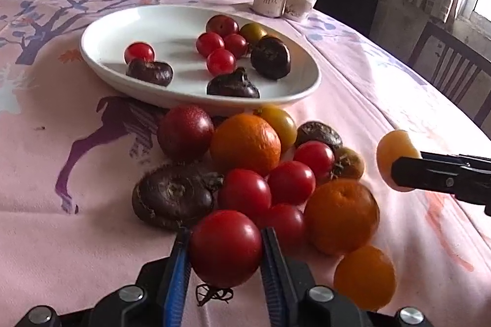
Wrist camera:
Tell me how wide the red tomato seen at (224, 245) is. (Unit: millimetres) 27 mm
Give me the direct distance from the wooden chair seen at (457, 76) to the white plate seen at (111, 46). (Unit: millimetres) 1029 mm
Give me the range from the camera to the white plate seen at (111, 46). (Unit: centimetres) 30.1 cm
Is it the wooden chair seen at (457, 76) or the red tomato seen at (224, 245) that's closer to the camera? The red tomato
